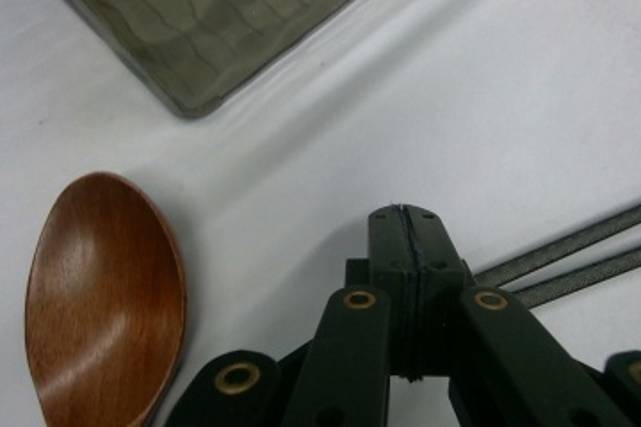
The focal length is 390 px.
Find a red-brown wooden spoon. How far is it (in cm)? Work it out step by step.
Position in the image: (104, 292)
Endpoints: (25, 299), (186, 299)
Apparent span = 186 - 25 = 161 px
Physical span ≈ 4.2 cm
Depth = focal length * physical span / apparent span = 390 * 4.2 / 161 = 10.2 cm
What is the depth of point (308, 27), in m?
0.134
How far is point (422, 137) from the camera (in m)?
0.126
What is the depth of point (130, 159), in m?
0.127
